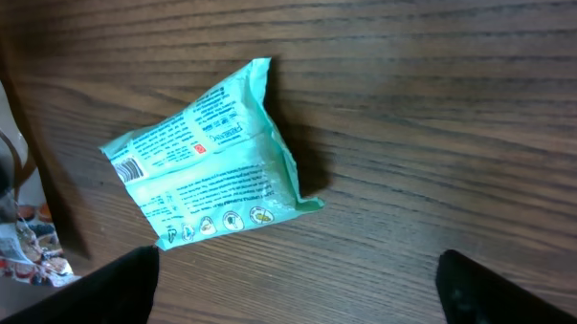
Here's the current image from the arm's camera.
Input: Should the end effector go left or right so it's aligned with the packet at column 31, row 261?
A. right
B. left
Output: B
Input: Are the gripper and the snack pouch at column 205, row 165 aligned to within 20mm?
A. No
B. Yes
Output: A
Input: Is 80mm more than the distance from the fingertips to the barcode at column 128, row 170?
A. Yes
B. No
Output: B
